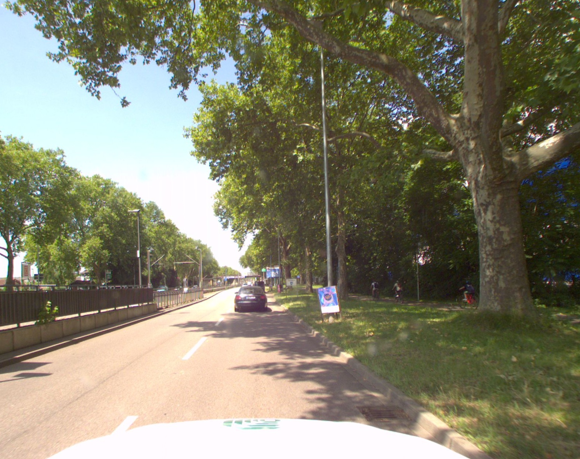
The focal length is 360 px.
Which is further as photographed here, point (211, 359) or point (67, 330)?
point (67, 330)

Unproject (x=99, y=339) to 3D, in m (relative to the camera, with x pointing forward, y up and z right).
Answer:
(8.72, -2.88, -5.14)

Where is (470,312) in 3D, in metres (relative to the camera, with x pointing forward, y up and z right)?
(8.54, -1.90, 4.05)

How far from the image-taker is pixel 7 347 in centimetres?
651

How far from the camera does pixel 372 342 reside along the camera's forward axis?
742cm

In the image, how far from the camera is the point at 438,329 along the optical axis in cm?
815

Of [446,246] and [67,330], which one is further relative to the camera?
[446,246]

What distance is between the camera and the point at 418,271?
3118 centimetres

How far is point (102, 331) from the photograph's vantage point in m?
10.1

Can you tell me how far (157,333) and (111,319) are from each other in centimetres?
311

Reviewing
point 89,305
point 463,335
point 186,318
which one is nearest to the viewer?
point 463,335

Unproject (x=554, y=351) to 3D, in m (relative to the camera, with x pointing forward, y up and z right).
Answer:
(5.62, -1.82, 3.87)

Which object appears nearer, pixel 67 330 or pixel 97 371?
pixel 97 371

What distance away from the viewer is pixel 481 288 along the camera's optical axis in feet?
29.3

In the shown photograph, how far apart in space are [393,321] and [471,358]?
4.43m

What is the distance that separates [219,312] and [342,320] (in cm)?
895

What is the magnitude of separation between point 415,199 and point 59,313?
25.7 metres

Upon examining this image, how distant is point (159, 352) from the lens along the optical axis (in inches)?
282

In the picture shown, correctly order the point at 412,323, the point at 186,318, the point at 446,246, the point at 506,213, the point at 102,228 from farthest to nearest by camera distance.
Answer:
the point at 102,228 → the point at 446,246 → the point at 186,318 → the point at 412,323 → the point at 506,213

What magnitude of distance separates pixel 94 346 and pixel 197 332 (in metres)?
3.13

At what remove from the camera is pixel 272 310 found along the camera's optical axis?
19.2 m

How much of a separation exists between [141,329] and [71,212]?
42689 mm

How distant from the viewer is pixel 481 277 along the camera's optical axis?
352 inches
